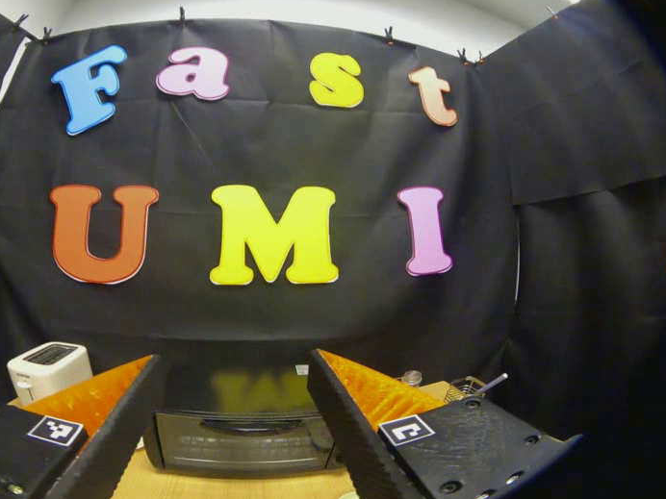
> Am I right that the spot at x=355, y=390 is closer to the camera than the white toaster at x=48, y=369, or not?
yes
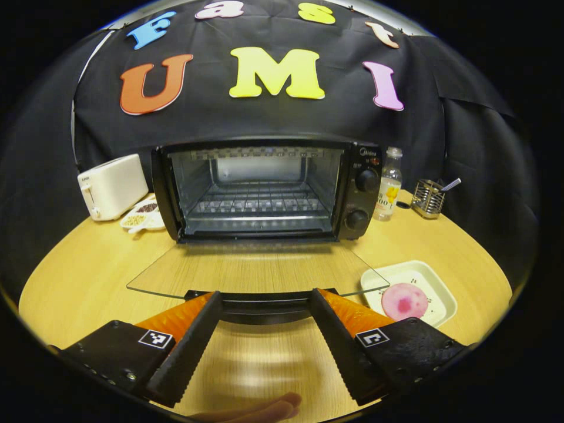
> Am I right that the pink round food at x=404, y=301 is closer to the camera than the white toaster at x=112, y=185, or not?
yes
